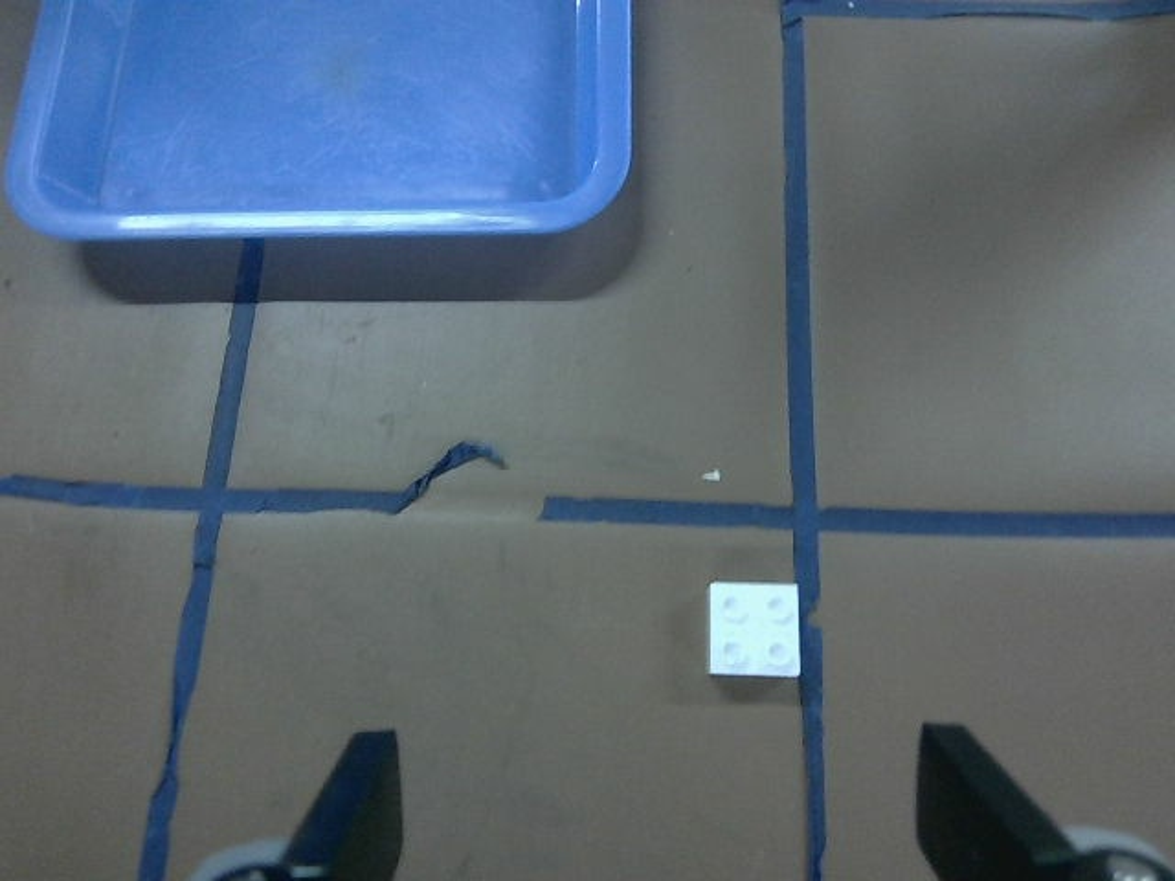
Which is it in the photo: is the white block near <753, 613> to the left or to the right of the blue tray near <177, 118>?
1. right 2. left
1
On the screen, to get to the blue tray near <177, 118>, which vertical direction does the white block near <753, 613> need to take?
1. up 2. down
1
